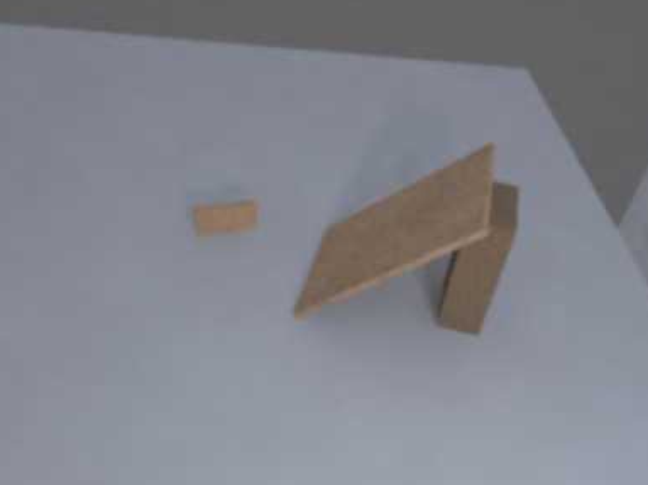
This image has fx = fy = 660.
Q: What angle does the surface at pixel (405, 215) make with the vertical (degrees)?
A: 44
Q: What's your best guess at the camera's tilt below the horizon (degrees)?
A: 41
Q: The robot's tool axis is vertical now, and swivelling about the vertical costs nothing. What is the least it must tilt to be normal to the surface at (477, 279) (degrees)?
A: 90
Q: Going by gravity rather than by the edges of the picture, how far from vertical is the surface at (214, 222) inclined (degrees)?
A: 1
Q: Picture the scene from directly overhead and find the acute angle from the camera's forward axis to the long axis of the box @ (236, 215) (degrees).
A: 67
